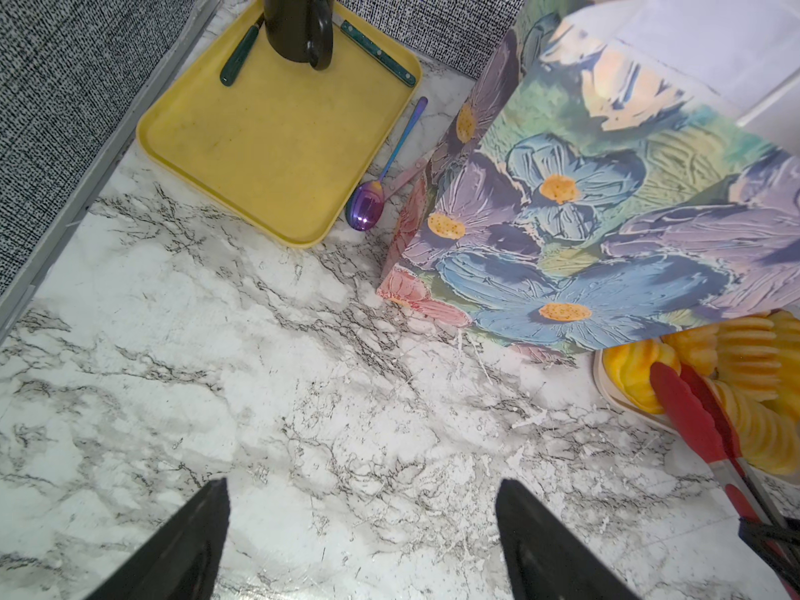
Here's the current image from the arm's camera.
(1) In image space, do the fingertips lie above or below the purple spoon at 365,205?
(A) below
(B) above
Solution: (A)
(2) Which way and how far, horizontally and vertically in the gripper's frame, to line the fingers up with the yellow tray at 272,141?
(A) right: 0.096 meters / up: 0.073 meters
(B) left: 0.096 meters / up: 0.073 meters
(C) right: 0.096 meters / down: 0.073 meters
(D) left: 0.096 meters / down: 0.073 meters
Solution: (B)
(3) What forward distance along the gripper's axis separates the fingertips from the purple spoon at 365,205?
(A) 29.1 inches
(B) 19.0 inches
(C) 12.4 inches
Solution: (C)
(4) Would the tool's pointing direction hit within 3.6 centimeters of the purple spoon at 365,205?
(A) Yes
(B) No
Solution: (A)
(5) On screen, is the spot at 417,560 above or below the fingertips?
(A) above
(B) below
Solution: (B)
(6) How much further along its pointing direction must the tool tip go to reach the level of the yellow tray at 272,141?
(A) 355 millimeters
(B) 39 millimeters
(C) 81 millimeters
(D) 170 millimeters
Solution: (A)
